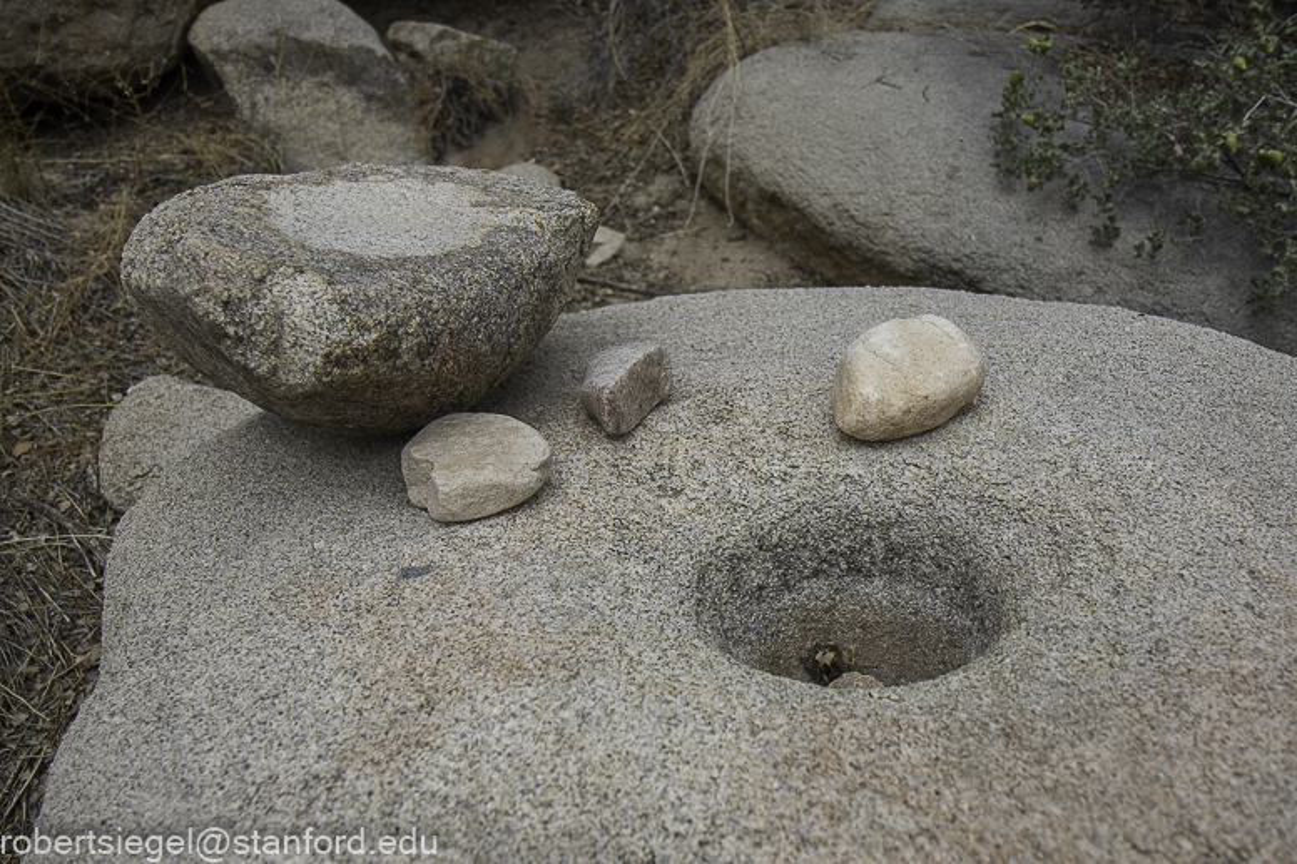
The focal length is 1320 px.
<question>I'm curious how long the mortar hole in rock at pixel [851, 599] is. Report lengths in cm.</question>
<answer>20 cm.</answer>
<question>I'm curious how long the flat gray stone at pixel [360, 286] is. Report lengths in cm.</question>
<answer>29 cm.</answer>
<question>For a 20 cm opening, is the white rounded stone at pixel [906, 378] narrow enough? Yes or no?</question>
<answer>Yes.</answer>
